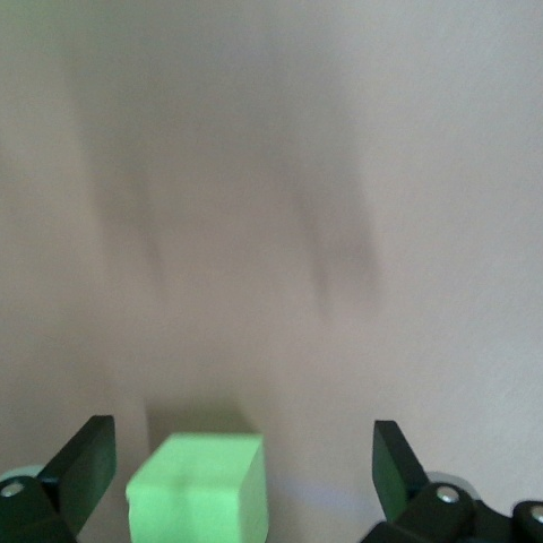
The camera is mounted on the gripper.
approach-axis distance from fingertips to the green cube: 4.2 centimeters
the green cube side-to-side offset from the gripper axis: 2.5 centimeters to the left
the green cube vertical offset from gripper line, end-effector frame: 4.7 centimeters down
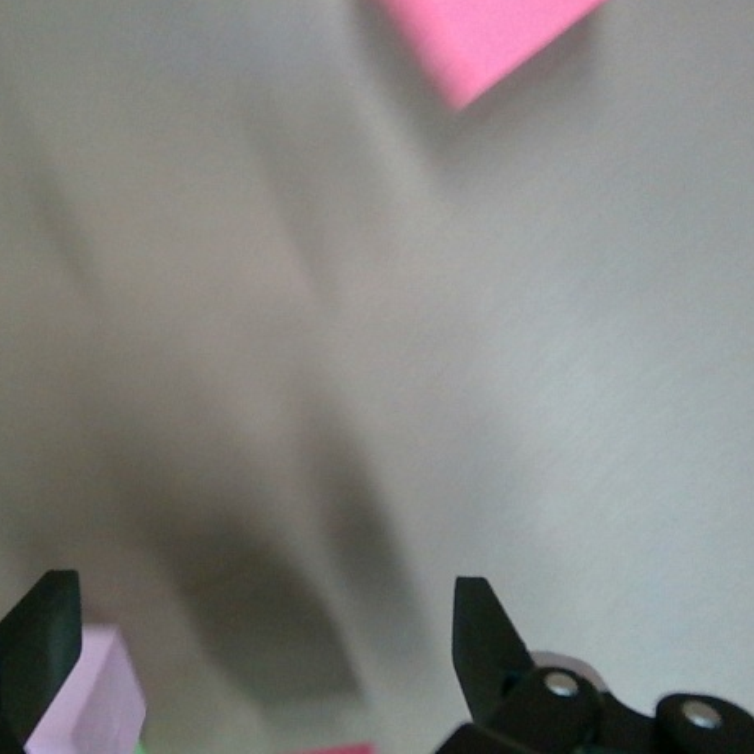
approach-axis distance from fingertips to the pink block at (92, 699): 12.7 centimeters
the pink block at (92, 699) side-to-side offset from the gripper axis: 9.3 centimeters to the left
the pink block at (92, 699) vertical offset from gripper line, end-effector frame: 10.7 centimeters down
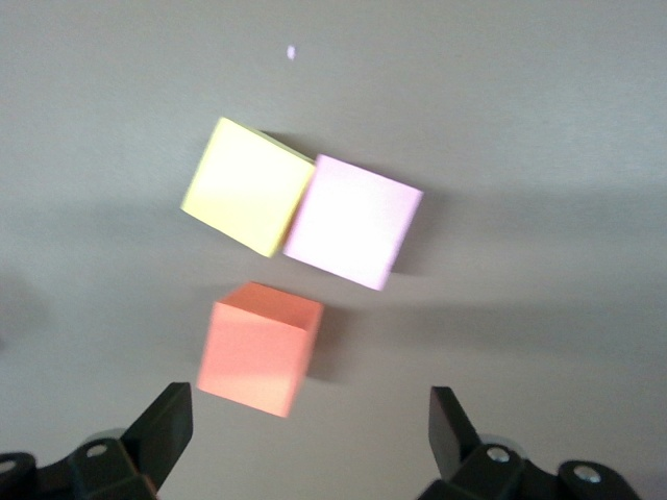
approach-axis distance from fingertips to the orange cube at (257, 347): 8.7 centimeters
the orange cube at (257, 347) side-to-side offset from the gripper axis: 3.9 centimeters to the left
